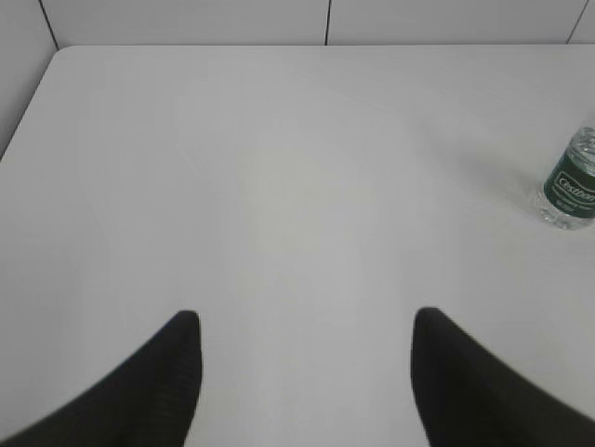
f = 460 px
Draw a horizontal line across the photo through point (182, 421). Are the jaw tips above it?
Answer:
yes
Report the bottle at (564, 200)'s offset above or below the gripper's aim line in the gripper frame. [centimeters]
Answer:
7.2 down
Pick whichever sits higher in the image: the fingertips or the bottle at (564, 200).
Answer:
the bottle at (564, 200)
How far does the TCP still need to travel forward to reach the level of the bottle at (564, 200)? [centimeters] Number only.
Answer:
30.8
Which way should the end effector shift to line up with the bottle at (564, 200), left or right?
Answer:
right
